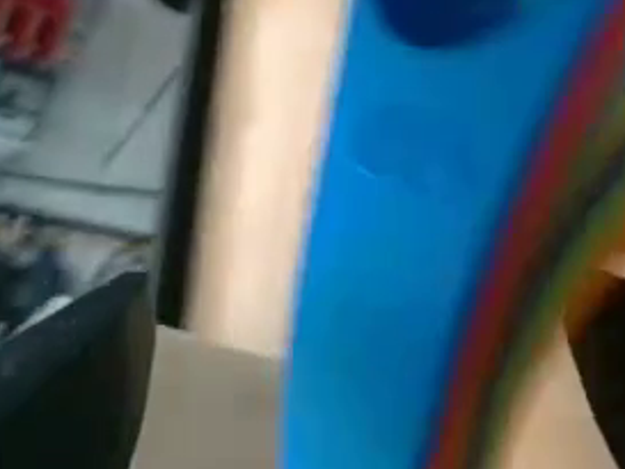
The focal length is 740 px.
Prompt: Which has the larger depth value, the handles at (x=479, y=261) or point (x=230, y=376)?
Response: point (x=230, y=376)

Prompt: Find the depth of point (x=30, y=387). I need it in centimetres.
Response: 6.9 centimetres

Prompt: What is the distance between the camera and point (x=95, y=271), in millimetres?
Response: 3109 millimetres

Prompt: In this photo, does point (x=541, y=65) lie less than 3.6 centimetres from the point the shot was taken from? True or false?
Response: false

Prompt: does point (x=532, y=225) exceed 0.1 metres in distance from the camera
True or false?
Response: false

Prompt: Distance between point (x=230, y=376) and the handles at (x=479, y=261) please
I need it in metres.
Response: 0.169 metres

